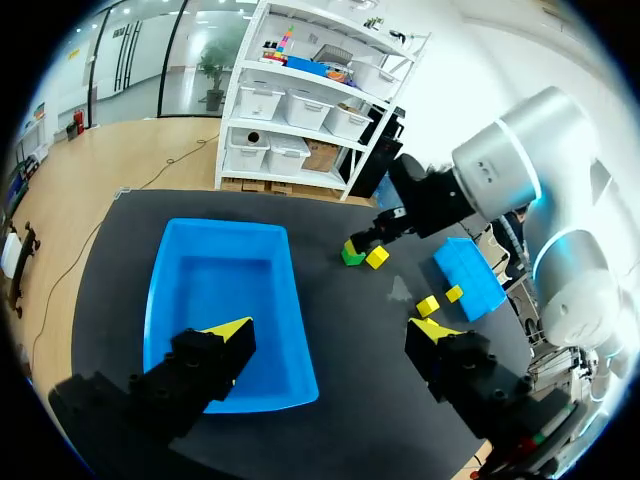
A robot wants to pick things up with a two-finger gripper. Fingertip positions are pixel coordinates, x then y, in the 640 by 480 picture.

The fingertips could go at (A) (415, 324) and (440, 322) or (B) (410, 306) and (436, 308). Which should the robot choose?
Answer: B

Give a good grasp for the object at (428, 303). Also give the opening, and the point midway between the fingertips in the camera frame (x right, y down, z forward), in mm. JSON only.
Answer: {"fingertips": [[417, 299], [432, 317]], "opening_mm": 50, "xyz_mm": [195, 131, 387]}

